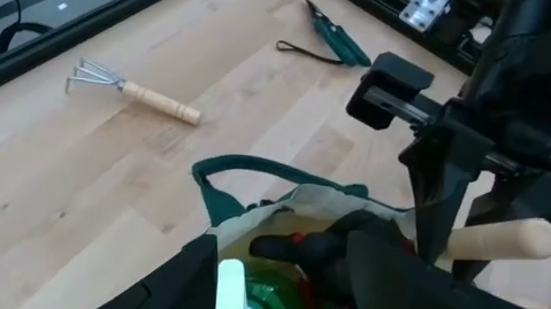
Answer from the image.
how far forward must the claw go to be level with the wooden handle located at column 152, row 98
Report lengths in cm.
About 33.5cm, forward only.
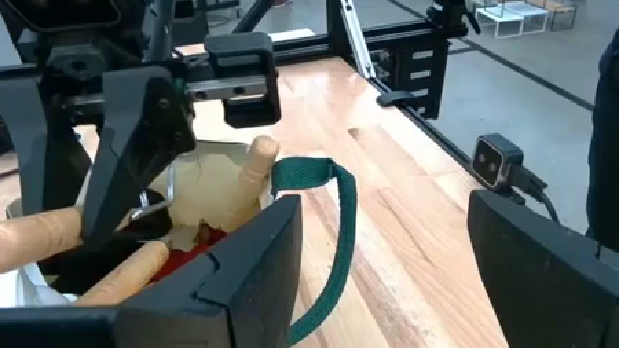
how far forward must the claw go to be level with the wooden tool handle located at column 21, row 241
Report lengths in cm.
About 2.4cm, forward only.
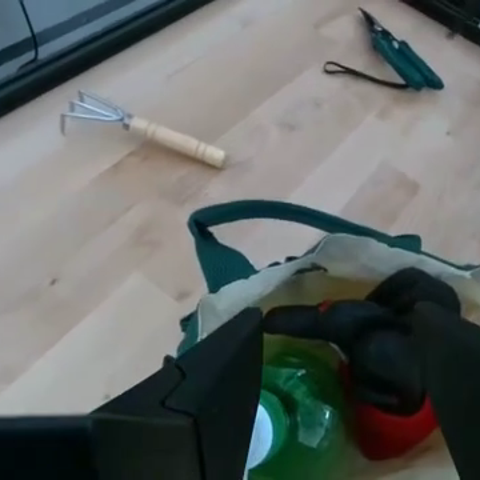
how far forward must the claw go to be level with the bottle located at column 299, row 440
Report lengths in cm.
About 6.7cm, forward only.
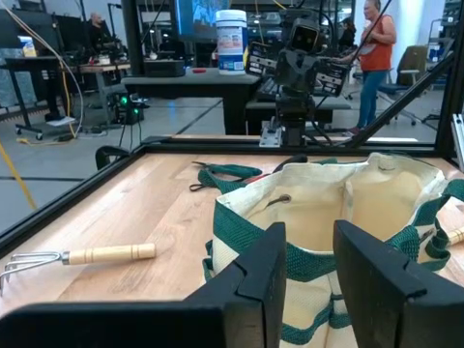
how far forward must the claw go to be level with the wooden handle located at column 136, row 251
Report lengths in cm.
About 22.7cm, forward only.
